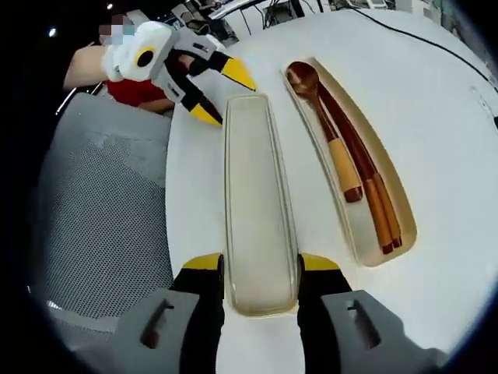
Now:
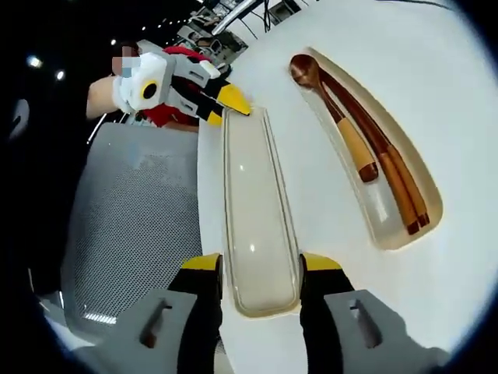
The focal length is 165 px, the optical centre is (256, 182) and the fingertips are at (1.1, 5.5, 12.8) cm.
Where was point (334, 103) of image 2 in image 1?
[328, 120]
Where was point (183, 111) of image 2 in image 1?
[168, 94]
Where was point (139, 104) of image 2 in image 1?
[131, 72]
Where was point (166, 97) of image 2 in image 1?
[156, 73]
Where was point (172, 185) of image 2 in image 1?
[141, 173]
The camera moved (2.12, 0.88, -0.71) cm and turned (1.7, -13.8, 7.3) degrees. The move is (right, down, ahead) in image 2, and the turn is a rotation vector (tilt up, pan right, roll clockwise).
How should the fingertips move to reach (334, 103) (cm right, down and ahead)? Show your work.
Match in image 1: (328, 120)
Lens distortion: too large to triangulate
Depth by eye ≈ 13.5 cm
Right of the camera ≈ 7.5 cm
Down from the camera ≈ -7.8 cm
Offset = (right, down, depth) - fingertips = (7.5, -7.8, 13.5) - (1.1, 5.5, 12.8) = (6.4, -13.3, 0.7) cm
Between the fingers? no
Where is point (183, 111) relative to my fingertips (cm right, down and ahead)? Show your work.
Match in image 1: (168, 94)
Lens distortion: too large to triangulate
Depth by eye ≈ 20.8 cm
Right of the camera ≈ -10.8 cm
Down from the camera ≈ -10.5 cm
Offset = (right, down, depth) - fingertips = (-10.8, -10.5, 20.8) - (1.1, 5.5, 12.8) = (-11.9, -16.0, 8.0) cm
Between the fingers? no
